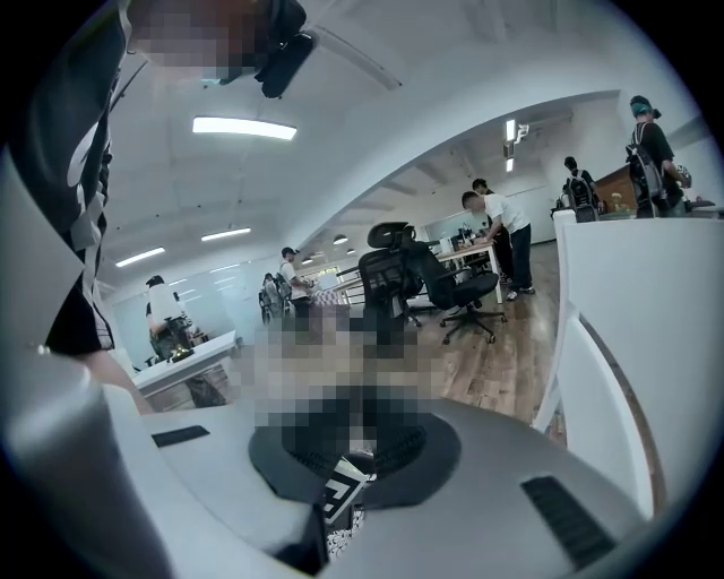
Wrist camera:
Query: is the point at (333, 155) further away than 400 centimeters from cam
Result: nope
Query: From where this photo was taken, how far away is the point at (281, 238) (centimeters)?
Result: 503.5 centimeters
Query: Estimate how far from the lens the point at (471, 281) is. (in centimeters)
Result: 142.9 centimeters
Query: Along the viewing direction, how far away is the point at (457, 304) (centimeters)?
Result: 136.2 centimeters
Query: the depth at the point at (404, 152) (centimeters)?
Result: 191.5 centimeters
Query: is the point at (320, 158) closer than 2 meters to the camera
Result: nope
